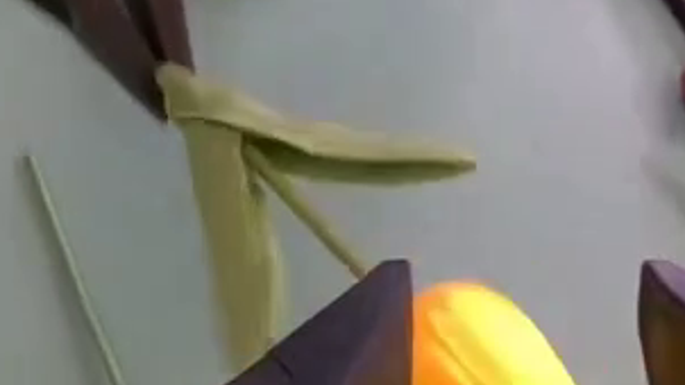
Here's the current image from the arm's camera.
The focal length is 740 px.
Query: i need the depth for the spot at pixel x=656, y=5
Result: 461 mm
Query: Could you check if the spot at pixel x=89, y=170 is closer to the camera than 200 mm?
Result: Nope
Query: Say the depth of the spot at pixel x=268, y=132.
Result: 206 mm
Query: What's the depth of the spot at pixel x=293, y=32 in this frame?
Result: 426 mm
Query: Looking at this photo, what's the depth of the spot at pixel x=633, y=236?
Result: 365 mm
Query: depth of the spot at pixel x=640, y=155 relative to the spot at pixel x=71, y=302, how much more
Result: 59 mm
